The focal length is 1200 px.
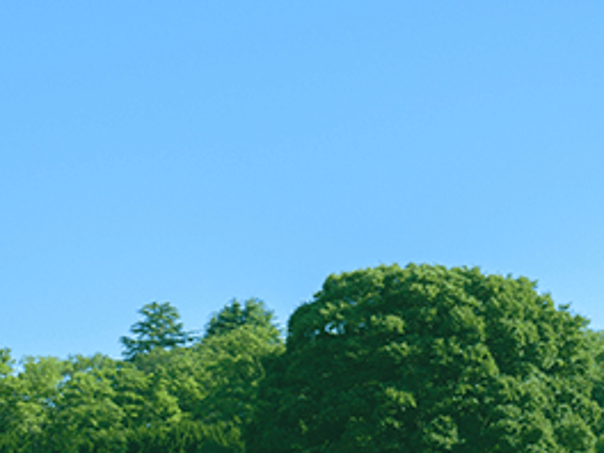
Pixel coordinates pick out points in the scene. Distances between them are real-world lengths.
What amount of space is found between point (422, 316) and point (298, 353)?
625 centimetres

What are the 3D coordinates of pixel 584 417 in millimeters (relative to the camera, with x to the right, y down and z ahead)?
(13816, 9371, 57510)

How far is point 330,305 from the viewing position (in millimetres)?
56689

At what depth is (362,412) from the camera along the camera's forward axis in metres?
52.4

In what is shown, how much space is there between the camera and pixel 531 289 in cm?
5914

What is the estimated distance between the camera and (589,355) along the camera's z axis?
196ft

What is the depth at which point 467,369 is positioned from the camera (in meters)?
52.0

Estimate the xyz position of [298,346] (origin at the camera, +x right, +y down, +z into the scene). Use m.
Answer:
(-0.09, 5.67, 56.92)

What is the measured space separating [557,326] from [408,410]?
10.6m

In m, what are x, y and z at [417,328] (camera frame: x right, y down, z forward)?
(5.31, 4.66, 54.45)

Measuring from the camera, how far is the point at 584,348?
59914 millimetres

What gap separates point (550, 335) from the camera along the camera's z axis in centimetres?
5679

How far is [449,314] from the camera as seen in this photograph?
2123 inches

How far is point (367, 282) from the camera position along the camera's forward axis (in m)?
56.5

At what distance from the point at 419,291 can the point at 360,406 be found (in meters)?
6.28

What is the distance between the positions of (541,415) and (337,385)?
9200 mm
